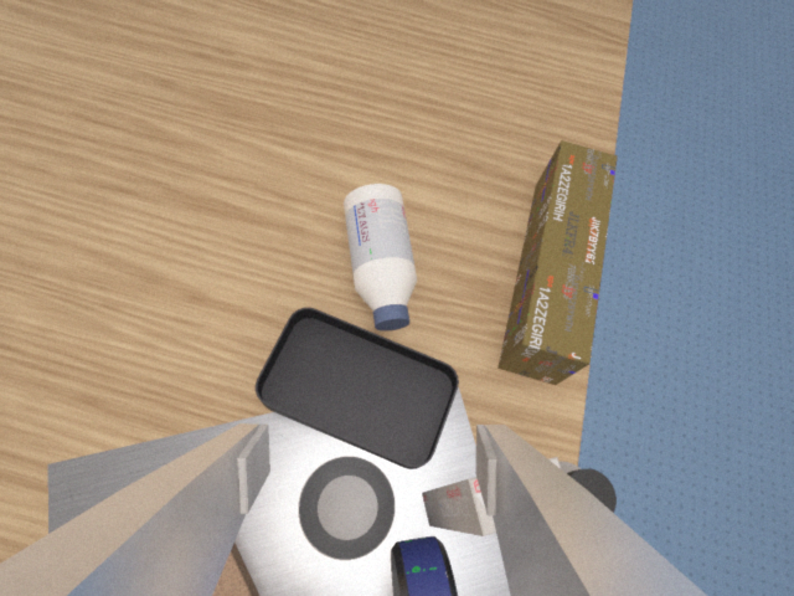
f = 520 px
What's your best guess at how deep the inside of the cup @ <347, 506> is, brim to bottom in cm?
5.5
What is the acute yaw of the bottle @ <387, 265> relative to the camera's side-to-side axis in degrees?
81
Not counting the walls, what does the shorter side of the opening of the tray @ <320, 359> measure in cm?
8.5
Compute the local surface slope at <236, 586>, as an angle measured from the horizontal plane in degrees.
0
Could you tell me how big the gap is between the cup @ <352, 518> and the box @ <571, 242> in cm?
13.7
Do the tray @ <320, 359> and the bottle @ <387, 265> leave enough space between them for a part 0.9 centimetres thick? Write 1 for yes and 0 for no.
0
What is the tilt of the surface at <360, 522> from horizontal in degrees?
0
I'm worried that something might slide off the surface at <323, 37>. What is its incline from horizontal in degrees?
0
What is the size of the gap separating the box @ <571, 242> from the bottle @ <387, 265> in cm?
8.5
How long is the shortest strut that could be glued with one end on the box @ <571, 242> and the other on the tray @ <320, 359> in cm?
4.3
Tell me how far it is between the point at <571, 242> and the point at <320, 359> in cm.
23.2
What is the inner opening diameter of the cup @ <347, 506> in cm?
6.4
